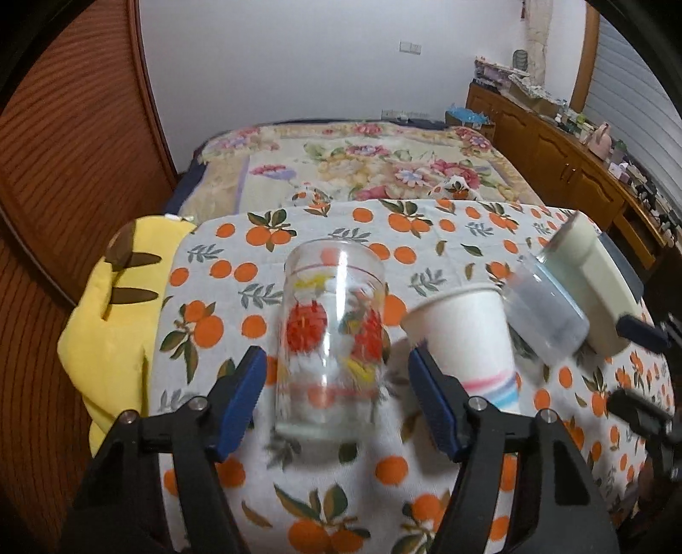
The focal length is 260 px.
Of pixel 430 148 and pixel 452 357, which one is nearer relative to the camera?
pixel 452 357

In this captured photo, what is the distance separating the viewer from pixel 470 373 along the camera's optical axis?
0.113 m

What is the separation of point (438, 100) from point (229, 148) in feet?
5.864

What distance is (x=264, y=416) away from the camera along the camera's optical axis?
14.5 centimetres

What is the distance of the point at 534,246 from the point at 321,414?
0.307m

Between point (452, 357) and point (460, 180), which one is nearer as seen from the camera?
point (452, 357)

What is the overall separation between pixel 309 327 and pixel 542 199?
181.3 centimetres

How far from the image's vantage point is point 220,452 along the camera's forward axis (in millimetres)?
59

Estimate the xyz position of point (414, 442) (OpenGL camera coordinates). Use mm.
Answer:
(48, -101, -138)

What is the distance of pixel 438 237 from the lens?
0.248 meters

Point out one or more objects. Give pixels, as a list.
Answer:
- yellow plush toy [111,315]
- flower-printed glass cup [330,341]

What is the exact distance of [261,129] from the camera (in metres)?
0.978

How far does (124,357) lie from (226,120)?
1.909 meters

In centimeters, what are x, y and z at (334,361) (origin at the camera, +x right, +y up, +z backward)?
(-0.2, -3.7, -12.0)

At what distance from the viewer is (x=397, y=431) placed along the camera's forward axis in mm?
143

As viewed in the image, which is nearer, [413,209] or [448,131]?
[413,209]

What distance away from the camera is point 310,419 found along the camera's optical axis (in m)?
0.109

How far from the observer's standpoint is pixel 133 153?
22.22 inches
